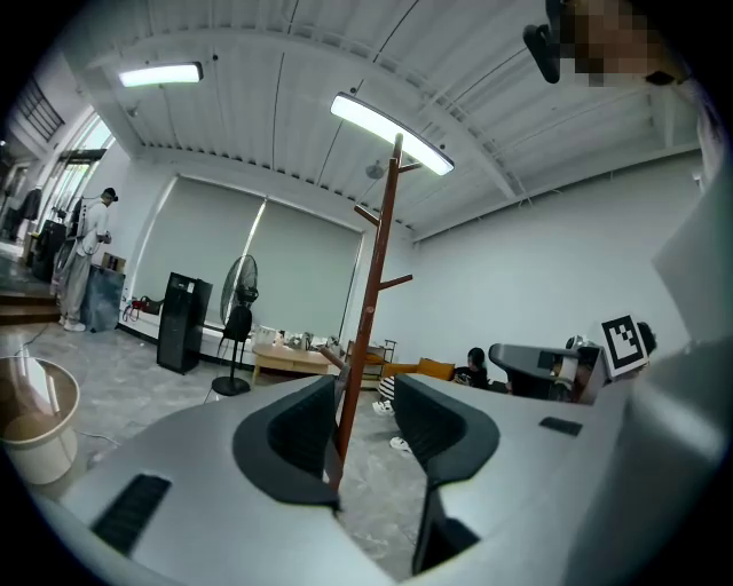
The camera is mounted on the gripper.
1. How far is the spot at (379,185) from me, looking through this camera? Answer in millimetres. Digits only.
2271
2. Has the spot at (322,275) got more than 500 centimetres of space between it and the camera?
no
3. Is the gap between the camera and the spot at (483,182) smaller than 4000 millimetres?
yes
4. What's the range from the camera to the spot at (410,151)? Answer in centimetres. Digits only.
126.1
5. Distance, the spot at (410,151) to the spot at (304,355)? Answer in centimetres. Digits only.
250.4
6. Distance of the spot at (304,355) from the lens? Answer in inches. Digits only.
81.0
